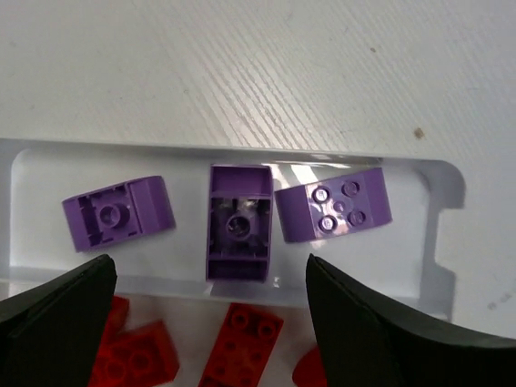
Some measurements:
**Question:** whats the distance to the white tray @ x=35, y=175 from the gripper fingers
A. 5.7 inches B. 26.8 inches C. 12.4 inches
**Answer:** A

**Question:** whats the distance to the purple lego @ x=108, y=216 from the gripper fingers
A. 6.9 inches B. 4.8 inches C. 3.4 inches
**Answer:** C

**Question:** whats the distance to the red lego @ x=249, y=330 from the gripper fingers
A. 2.8 inches B. 1.3 inches
**Answer:** A

**Question:** whats the distance to the lilac brick @ x=241, y=188 from the gripper fingers
A. 1.9 inches B. 1.3 inches
**Answer:** A

